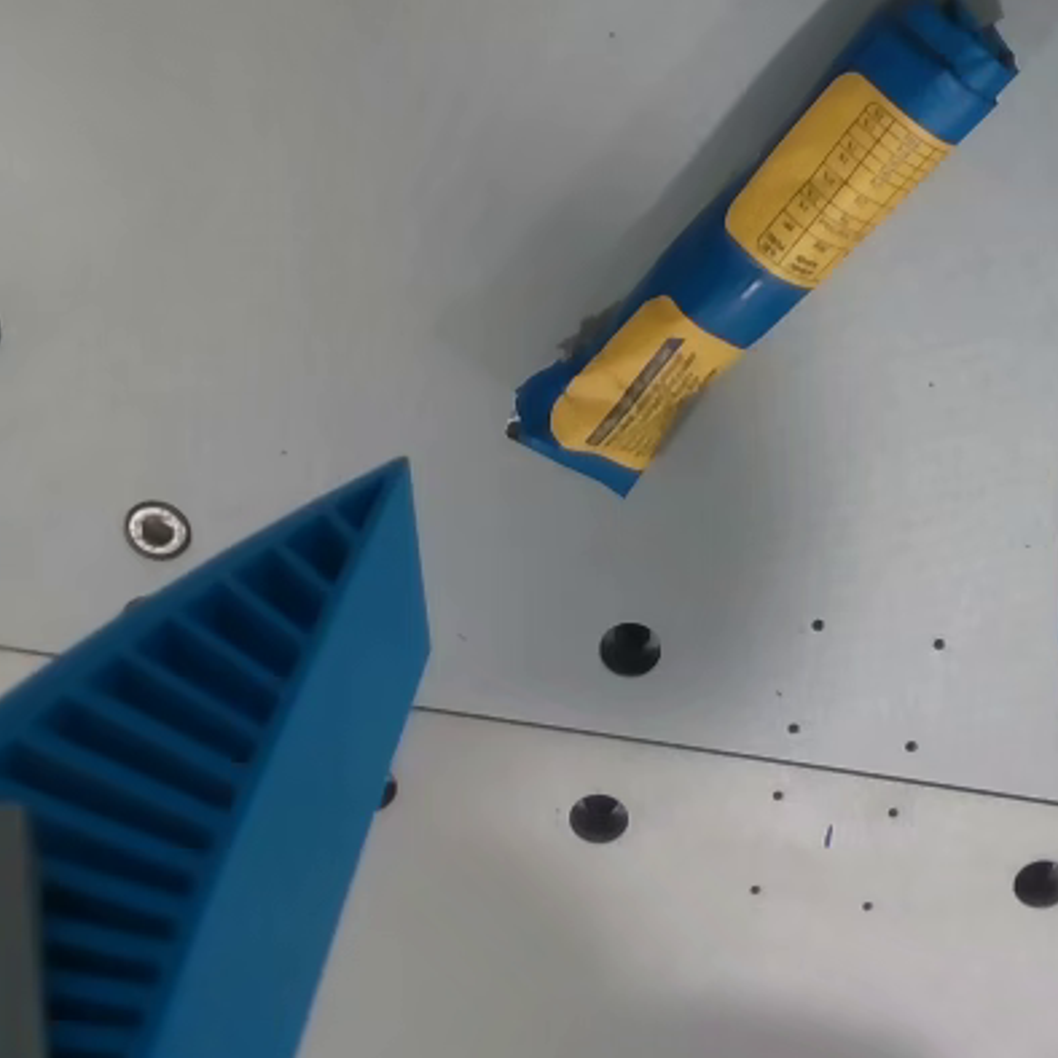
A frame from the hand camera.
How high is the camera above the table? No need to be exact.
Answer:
41 centimeters
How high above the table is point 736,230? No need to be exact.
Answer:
3 centimeters
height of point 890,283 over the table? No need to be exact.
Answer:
0 centimeters
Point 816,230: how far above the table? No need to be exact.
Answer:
4 centimeters
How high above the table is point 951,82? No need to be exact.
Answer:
4 centimeters
